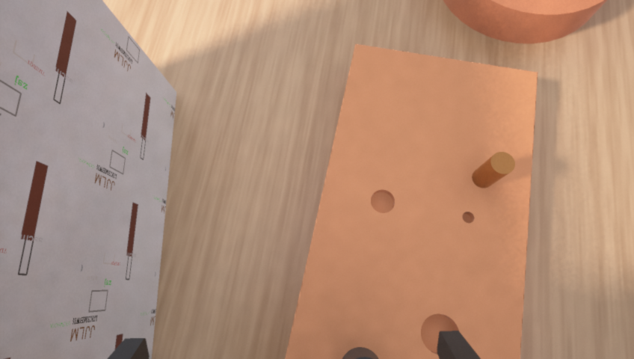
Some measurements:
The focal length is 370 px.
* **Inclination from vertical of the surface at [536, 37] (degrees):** 0
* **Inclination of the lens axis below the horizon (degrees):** 73
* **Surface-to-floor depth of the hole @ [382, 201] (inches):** 0.2
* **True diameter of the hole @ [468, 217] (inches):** 0.2
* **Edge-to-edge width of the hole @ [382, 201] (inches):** 0.4
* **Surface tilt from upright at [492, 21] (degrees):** 0
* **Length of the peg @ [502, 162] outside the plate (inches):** 0.9
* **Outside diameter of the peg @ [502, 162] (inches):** 0.4
